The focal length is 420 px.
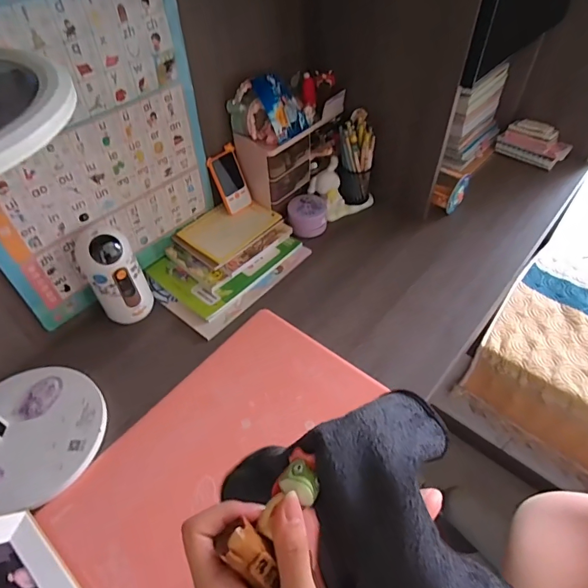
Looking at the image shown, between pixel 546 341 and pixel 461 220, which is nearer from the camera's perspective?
pixel 461 220

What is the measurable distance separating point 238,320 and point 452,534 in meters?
0.837

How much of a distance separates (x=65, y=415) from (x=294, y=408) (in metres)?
0.339

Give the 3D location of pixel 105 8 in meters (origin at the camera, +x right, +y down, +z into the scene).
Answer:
(-0.237, -0.360, 0.530)

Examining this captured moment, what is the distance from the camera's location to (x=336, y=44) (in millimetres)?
780

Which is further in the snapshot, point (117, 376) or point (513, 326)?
point (513, 326)

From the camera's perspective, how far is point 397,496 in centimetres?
23.6

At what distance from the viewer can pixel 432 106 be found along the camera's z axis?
752 mm

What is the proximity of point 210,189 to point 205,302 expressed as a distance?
0.236m

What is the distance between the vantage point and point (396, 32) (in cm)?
71.6

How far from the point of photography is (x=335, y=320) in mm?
744

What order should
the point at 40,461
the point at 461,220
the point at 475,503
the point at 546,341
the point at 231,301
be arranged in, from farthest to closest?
the point at 475,503, the point at 546,341, the point at 461,220, the point at 231,301, the point at 40,461

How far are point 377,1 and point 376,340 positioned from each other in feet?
1.848

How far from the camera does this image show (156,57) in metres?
0.616

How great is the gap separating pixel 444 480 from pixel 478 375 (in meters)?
0.331

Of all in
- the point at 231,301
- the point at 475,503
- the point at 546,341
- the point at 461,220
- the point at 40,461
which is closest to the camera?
the point at 40,461

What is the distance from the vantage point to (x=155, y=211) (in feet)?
2.478

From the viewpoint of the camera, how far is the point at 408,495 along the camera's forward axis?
236 mm

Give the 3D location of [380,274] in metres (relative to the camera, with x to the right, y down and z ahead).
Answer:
(0.169, -0.039, 0.823)

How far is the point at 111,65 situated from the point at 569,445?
1.212 m

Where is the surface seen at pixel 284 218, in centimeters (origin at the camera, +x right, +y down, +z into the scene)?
(-1.9, -15.6, 86.8)

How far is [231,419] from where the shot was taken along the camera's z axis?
2.054ft

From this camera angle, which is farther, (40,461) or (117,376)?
(117,376)
